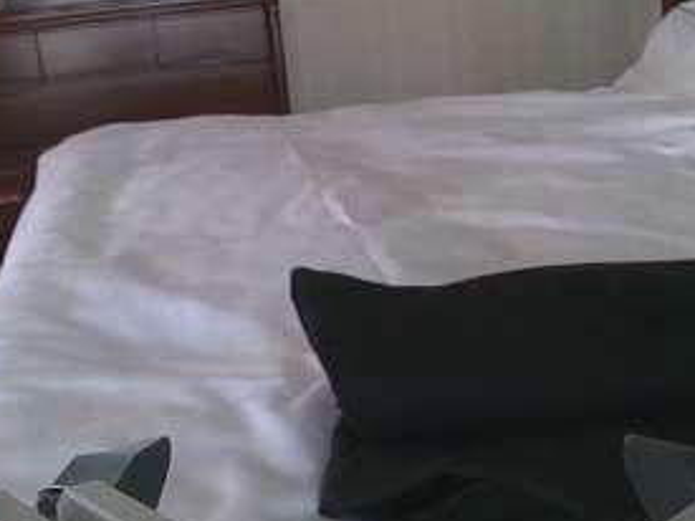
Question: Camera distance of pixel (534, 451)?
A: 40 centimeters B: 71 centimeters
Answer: A

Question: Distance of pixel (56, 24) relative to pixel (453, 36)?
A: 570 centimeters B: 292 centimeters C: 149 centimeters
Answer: C

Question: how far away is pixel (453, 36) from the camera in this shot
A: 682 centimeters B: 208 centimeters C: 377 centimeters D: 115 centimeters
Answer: C

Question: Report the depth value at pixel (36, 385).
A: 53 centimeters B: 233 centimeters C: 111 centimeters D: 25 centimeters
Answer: A

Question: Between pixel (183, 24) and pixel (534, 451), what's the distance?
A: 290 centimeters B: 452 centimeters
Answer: A

